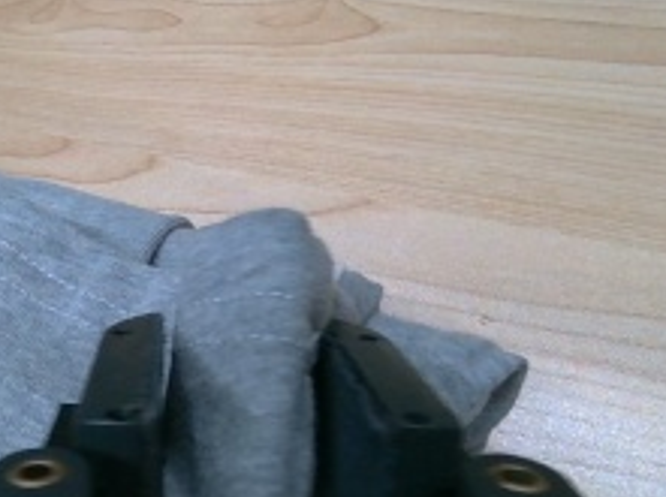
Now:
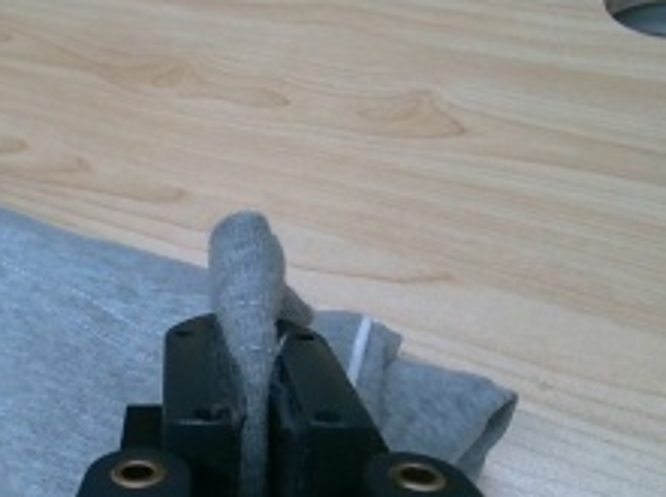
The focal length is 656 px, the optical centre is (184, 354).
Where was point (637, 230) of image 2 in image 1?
[582, 119]
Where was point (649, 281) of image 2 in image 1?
[599, 178]
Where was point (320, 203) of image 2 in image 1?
[221, 133]
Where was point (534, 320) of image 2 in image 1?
[470, 241]
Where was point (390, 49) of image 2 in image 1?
out of view
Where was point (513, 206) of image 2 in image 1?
[438, 108]
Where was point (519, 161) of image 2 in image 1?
[442, 54]
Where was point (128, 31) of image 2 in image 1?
out of view
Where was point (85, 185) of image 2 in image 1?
out of view
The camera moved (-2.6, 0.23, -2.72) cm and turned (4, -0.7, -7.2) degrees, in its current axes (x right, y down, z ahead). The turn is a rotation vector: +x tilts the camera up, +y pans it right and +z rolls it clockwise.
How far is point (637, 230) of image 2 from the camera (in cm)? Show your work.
Match in image 1: (582, 119)
Lens distortion: small
Corrected for the turn = (582, 119) rotated by (-4, 0.7, 7.2) degrees = (608, 219)
Shift in x = 608 − 637 = -29 px
Pixels from centre = 608 − 184 = 424 px
Depth = (focal length × move right − pixels from centre × move ahead) / shift = (656 × (-2.6) − 424 × (-2.72)) / (-29) = (-1705.6 − (-1153.28)) / (-29) = -552.32 / (-29) = 19.0 cm
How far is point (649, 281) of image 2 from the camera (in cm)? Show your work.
Match in image 1: (599, 178)
Lens distortion: small
Corrected for the turn = (599, 178) rotated by (-4, 0.7, 7.2) degrees = (621, 278)
Shift in x = 621 − 649 = -28 px
Pixels from centre = 621 − 184 = 437 px
Depth = (focal length × move right − pixels from centre × move ahead) / shift = (656 × (-2.6) − 437 × (-2.72)) / (-28) = (-1705.6 − (-1188.64)) / (-28) = -516.96 / (-28) = 18.5 cm
